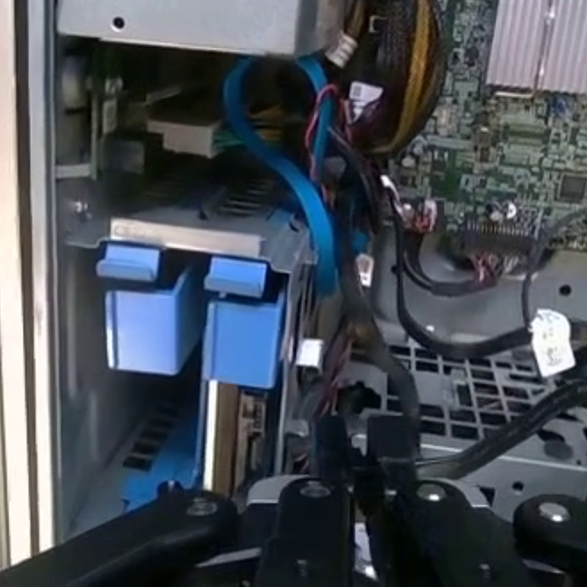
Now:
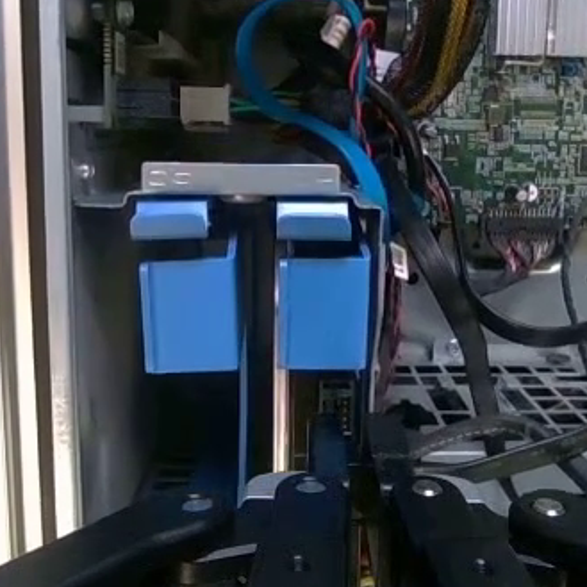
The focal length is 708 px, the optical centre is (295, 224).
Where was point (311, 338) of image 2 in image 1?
[231, 361]
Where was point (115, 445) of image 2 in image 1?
[104, 399]
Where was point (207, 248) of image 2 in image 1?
[160, 283]
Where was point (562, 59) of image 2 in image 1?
[553, 93]
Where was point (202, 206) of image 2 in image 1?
[155, 254]
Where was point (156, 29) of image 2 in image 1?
[144, 90]
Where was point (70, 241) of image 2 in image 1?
[52, 275]
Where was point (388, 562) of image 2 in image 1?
on the gripper
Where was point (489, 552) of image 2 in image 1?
on the gripper
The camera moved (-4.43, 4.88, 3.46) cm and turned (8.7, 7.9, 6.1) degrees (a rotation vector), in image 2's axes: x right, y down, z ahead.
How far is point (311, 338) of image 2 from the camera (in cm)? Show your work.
Match in image 1: (231, 361)
Lens distortion: small
Corrected for the turn = (231, 361) rotated by (-8.7, -7.9, -6.1) degrees = (148, 493)
Shift in x = 148 - 311 = -163 px
Pixels from centre = 148 - 295 = -147 px
Depth = (focal length * move right - pixels from centre * move ahead) / shift = (708 * (-4.43) - (-147) * 3.46) / (-163) = (-3136.44 - (-508.62)) / (-163) = -2627.82 / (-163) = 16.1 cm
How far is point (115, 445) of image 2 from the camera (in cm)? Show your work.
Match in image 1: (104, 399)
Lens distortion: small
Corrected for the turn = (104, 399) rotated by (-8.7, -7.9, -6.1) degrees = (9, 558)
Shift in y = 558 - 445 = 113 px
Pixels from centre = 558 - 224 = 334 px
Depth = (focal length * move down - pixels from centre * move ahead) / shift = (708 * 4.88 - 334 * 3.46) / 113 = (3455.04 - 1155.64) / 113 = 2299.4 / 113 = 20.3 cm
